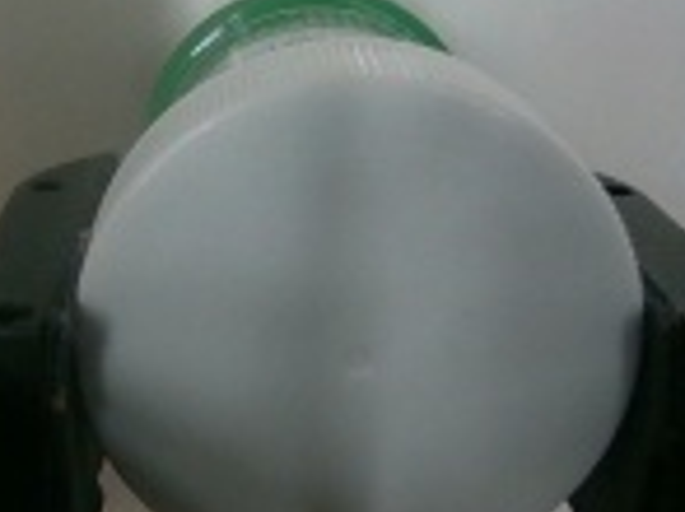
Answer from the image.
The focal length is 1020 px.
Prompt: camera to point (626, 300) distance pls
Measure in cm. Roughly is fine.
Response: 8 cm.

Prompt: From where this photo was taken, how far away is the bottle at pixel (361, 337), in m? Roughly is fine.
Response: 0.08 m.

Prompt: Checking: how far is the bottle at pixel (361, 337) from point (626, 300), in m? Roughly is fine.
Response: 0.02 m.

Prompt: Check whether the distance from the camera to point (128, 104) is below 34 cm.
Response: Yes.

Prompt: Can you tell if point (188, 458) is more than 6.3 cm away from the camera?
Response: Yes.

